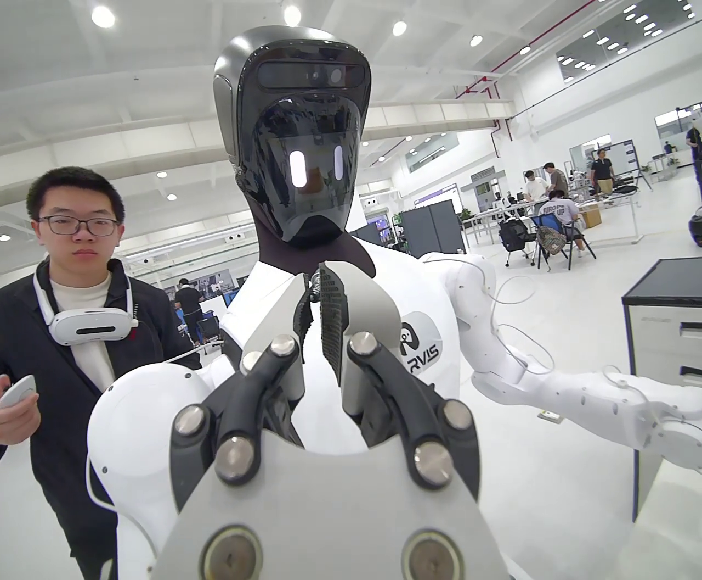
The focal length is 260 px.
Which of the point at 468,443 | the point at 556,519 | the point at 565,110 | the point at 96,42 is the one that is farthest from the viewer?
the point at 565,110

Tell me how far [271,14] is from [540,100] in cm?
585.1

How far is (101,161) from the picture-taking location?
388.1cm

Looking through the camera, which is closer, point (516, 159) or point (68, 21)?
point (68, 21)

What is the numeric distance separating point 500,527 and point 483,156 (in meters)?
7.293

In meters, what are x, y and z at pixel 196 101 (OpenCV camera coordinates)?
(-2.234, -2.970, 4.187)

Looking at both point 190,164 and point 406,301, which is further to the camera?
point 190,164

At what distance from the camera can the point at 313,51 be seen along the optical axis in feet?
0.743

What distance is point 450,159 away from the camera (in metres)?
6.371

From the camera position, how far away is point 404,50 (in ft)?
14.837

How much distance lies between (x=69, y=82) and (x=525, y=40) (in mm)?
7843

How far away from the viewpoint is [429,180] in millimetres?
6423

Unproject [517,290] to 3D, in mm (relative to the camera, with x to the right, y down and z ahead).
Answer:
(2300, 88, 3182)

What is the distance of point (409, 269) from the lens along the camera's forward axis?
1.150 feet

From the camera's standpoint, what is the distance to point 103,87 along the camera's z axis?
3425 millimetres

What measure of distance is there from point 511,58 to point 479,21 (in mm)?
1719

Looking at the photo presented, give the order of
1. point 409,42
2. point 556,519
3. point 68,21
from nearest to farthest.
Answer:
point 556,519
point 68,21
point 409,42

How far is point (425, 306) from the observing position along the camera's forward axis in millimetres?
308

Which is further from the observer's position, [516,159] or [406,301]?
[516,159]

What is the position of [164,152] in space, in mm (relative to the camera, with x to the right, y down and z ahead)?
(-2716, -2105, 4171)

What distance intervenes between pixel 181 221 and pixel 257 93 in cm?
697.3

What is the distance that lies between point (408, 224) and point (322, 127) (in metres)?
4.117

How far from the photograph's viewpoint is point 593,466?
991mm
